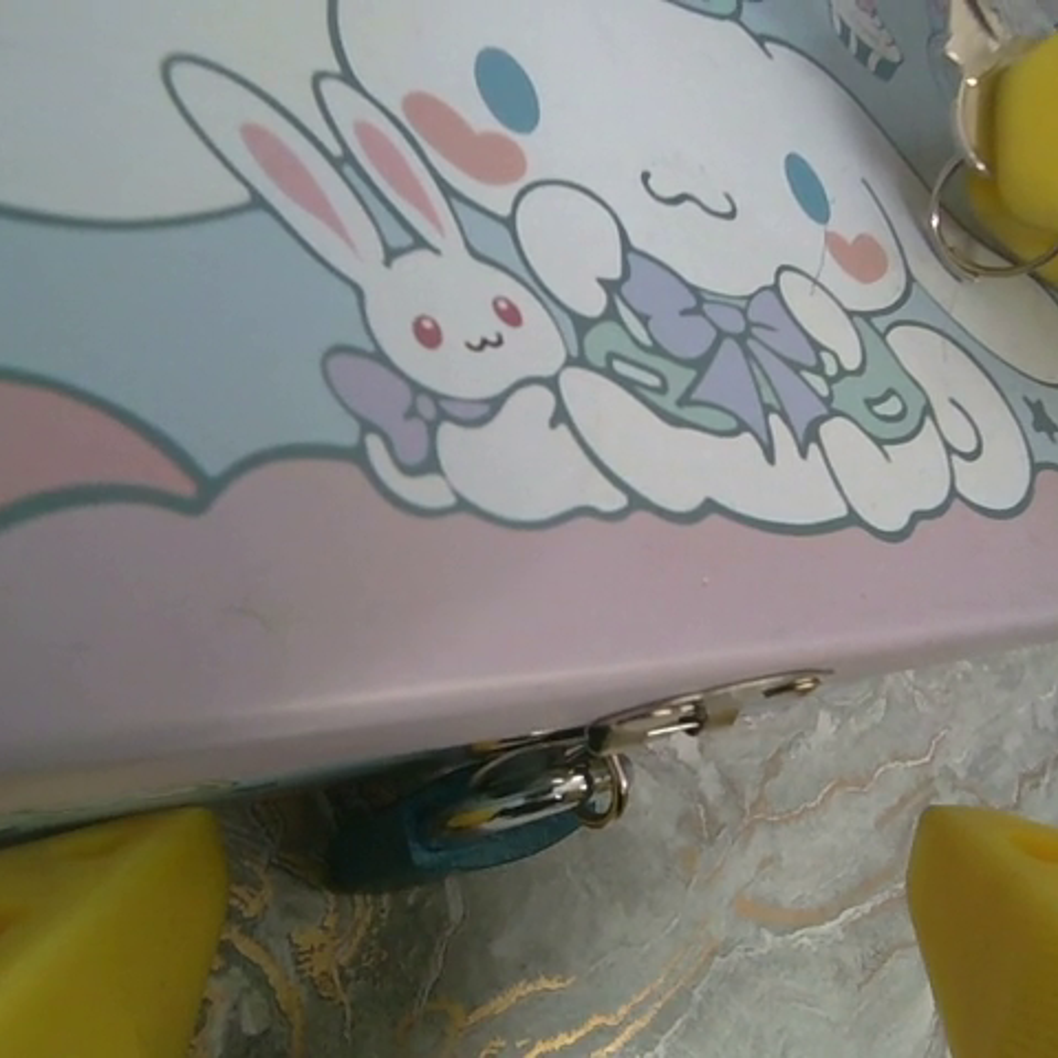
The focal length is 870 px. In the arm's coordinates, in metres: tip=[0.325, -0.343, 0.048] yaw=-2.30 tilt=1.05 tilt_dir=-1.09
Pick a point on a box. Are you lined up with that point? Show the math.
Box: pixel (281, 505)
Where the gripper would land, going straight down: (554, 858)
Gap right in the image ≈ -0.044 m
Gap up in the image ≈ 0.009 m
Image right, in the arm's axes = (cos(yaw), sin(yaw)) = (cos(-2.30), sin(-2.30)) = (-0.666, -0.746)
Image up, in the arm's axes = (-sin(yaw), cos(yaw)) = (0.746, -0.666)
Move = gap right × image right + gap up × image up = -0.044 × (-0.666, -0.746) + 0.009 × (0.746, -0.666) = (0.036, 0.027) m
New position = tip + move = (0.325, -0.343) + (0.036, 0.027) = (0.361, -0.316) m
Distance to move = √(0.036² + 0.027²) = 0.045 m
Lined up (within 0.02 m)? 0.045 ≥ 0.02, so no
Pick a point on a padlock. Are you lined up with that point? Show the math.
Padlock: pixel (419, 821)
Where the gripper would land, going straight down: (554, 858)
Gap right in the image ≈ -0.014 m
Gap up in the image ≈ 0.004 m
Image right, in the arm's axes = (cos(yaw), sin(yaw)) = (cos(-2.30), sin(-2.30)) = (-0.666, -0.746)
Image up, in the arm's axes = (-sin(yaw), cos(yaw)) = (0.746, -0.666)
Move = gap right × image right + gap up × image up = -0.014 × (-0.666, -0.746) + 0.004 × (0.746, -0.666) = (0.012, 0.008) m
New position = tip + move = (0.325, -0.343) + (0.012, 0.008) = (0.337, -0.335) m
Distance to move = √(0.012² + 0.008²) = 0.014 m
Lined up (within 0.02 m)? 0.014 < 0.02, so yes
